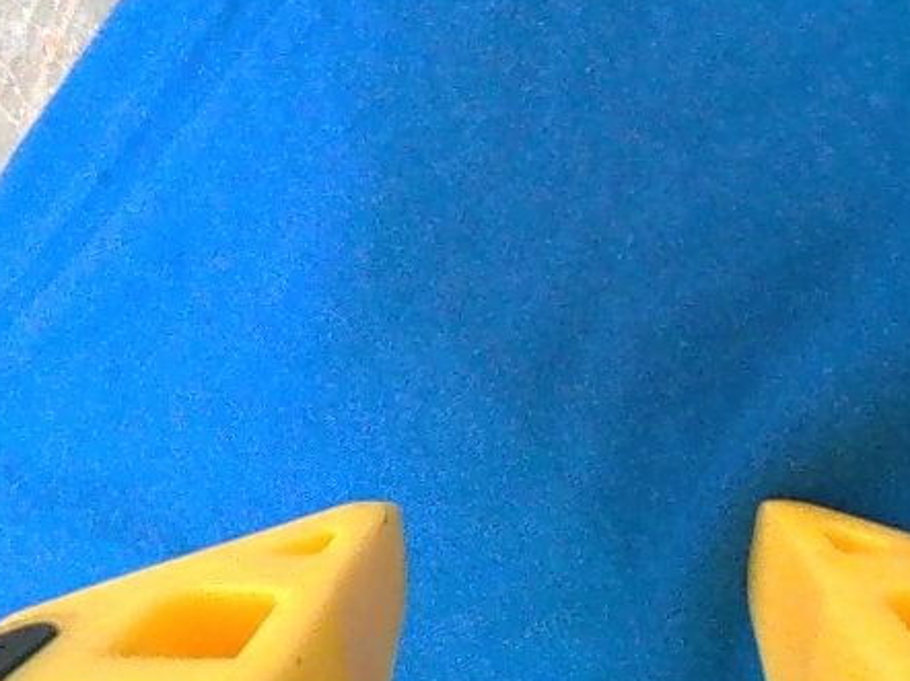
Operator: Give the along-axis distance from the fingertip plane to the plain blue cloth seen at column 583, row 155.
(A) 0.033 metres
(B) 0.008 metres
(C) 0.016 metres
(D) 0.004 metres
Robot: A
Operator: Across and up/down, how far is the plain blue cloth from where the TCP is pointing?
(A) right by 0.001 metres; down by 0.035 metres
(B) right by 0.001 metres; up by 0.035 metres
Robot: B
